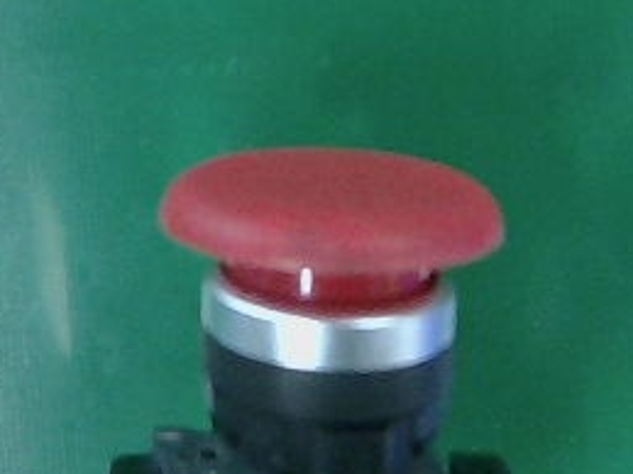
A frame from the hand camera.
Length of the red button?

about 4.2 centimeters

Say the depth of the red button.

about 13.5 centimeters

